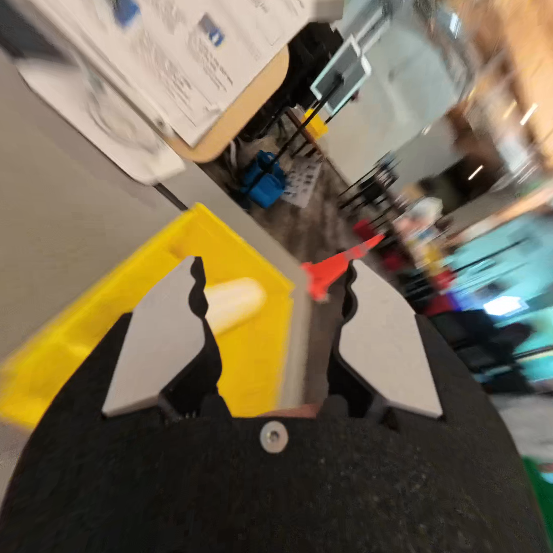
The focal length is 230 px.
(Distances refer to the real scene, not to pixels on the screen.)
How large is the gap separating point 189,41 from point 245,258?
31.4cm

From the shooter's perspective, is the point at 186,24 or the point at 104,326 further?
the point at 186,24

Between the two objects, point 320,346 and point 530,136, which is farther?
point 530,136

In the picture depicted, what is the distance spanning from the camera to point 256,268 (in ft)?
1.332

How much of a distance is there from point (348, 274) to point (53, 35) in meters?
0.727

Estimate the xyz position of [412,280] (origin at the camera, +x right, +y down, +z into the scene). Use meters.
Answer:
(2.888, 0.089, 4.923)

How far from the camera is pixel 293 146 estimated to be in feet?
13.015

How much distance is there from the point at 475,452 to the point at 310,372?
1581mm

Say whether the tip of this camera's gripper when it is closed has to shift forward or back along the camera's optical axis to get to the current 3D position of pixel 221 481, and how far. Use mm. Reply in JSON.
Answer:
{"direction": "back", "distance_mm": 100}

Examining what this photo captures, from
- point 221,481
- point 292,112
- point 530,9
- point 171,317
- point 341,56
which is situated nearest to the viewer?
point 221,481

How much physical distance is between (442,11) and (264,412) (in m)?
5.919

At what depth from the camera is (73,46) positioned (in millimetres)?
297

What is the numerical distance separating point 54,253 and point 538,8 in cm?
592.2

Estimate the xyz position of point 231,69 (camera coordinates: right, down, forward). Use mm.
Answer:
(-67, -307, 345)

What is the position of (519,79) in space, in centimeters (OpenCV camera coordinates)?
(367.6, -297.9, 350.6)

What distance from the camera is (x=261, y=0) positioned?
0.329 m

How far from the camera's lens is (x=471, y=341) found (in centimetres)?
239.5

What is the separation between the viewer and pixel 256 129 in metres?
1.536

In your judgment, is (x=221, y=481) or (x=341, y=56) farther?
(x=341, y=56)

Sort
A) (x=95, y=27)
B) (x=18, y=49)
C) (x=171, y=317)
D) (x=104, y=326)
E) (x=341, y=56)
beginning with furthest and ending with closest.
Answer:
(x=341, y=56) → (x=18, y=49) → (x=95, y=27) → (x=104, y=326) → (x=171, y=317)

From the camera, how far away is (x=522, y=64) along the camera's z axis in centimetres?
341.6

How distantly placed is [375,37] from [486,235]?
4423mm

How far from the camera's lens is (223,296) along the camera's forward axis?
1.102 feet

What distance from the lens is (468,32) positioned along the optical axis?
3.609 m

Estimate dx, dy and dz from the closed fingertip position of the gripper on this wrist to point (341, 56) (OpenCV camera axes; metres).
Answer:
(0.369, -1.237, 1.175)

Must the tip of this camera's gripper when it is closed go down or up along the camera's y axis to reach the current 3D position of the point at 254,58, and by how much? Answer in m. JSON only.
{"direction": "up", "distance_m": 0.315}

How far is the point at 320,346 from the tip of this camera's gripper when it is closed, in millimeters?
1715
